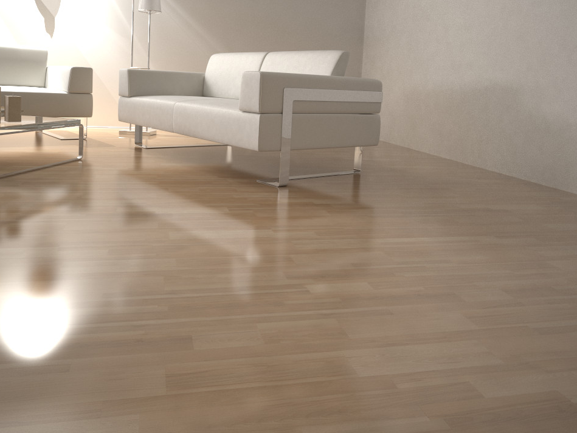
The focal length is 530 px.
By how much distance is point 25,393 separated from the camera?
0.92 meters

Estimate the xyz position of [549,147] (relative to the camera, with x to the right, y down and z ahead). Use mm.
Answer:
(1531, -403, 3110)

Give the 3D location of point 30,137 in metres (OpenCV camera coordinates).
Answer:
(-2.05, -0.62, 4.16)

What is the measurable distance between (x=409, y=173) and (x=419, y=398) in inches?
99.7

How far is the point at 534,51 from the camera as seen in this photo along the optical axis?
10.4 feet

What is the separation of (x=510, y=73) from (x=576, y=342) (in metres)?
2.62

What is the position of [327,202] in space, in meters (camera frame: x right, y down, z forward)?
(0.18, -0.06, 2.42)

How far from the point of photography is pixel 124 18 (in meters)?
5.01

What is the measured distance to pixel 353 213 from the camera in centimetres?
224

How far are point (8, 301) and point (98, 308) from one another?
211 millimetres

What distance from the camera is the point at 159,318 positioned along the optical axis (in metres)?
1.21

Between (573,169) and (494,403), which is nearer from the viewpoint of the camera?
(494,403)

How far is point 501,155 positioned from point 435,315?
8.39 ft

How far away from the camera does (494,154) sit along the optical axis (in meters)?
3.62

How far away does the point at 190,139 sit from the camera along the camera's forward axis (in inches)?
180

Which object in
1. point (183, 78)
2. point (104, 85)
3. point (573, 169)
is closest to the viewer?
point (573, 169)

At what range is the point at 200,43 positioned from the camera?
5.25m

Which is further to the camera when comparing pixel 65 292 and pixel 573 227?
pixel 573 227

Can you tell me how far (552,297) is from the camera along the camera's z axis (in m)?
1.45

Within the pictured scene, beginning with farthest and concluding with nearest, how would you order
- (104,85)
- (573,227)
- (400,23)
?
(104,85) > (400,23) > (573,227)

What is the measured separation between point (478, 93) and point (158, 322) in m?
3.22

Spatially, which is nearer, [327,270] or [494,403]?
[494,403]

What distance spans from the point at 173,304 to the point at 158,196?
117 cm
